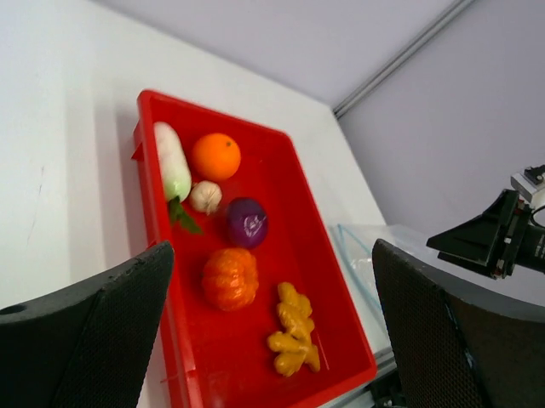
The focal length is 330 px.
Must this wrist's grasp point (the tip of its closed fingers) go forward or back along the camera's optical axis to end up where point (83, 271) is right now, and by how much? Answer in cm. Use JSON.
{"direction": "forward", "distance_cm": 20.3}

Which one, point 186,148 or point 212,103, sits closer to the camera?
point 186,148

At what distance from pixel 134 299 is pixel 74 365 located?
33 millimetres

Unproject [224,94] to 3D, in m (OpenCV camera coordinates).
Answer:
(-0.107, -0.240, 0.718)

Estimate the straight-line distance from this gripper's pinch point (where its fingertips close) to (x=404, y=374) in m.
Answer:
0.072

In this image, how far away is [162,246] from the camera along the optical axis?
0.141 meters

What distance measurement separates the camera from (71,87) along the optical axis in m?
0.462

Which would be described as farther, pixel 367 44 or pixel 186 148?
pixel 367 44

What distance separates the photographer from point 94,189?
0.407m

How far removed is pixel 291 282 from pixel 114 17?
0.577 meters

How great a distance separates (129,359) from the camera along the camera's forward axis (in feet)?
0.349

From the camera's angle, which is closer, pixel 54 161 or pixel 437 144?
pixel 54 161

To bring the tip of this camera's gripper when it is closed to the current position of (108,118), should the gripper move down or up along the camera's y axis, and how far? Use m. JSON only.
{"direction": "up", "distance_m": 0.143}

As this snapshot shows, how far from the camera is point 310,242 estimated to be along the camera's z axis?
568 mm

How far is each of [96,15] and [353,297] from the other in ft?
2.294

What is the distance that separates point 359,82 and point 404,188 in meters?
0.373

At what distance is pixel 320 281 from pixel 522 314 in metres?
0.487

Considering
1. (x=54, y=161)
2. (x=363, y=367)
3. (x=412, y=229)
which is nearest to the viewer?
(x=54, y=161)

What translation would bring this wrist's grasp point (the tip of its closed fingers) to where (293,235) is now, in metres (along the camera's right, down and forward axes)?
(0.036, 0.036, 0.441)

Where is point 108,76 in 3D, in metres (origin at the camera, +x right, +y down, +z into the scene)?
(-0.261, -0.205, 0.522)

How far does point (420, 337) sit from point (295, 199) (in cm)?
50.2

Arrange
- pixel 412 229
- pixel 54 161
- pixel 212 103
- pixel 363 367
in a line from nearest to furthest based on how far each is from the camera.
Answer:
pixel 54 161, pixel 363 367, pixel 212 103, pixel 412 229

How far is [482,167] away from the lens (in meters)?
0.826

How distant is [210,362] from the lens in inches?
15.36

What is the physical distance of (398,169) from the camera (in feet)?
3.235

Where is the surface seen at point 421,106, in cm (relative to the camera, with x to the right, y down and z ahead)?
(42.3, -28.5, 95.1)

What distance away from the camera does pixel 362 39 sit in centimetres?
90.8
